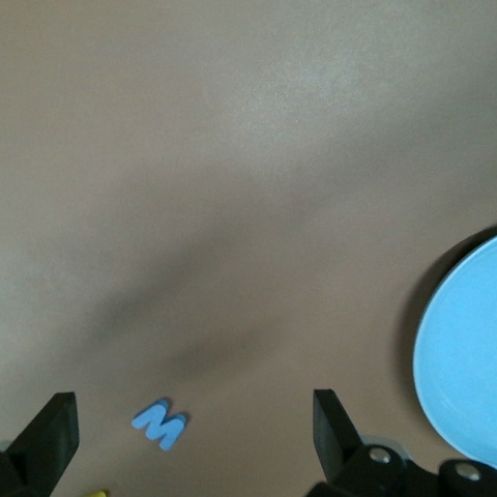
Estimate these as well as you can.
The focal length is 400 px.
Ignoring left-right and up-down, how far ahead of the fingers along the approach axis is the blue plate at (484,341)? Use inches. 5.2 inches.
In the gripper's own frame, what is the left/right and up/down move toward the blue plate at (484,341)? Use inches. 8.3 inches to the right; 1.0 inches down.
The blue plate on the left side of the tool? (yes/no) No.
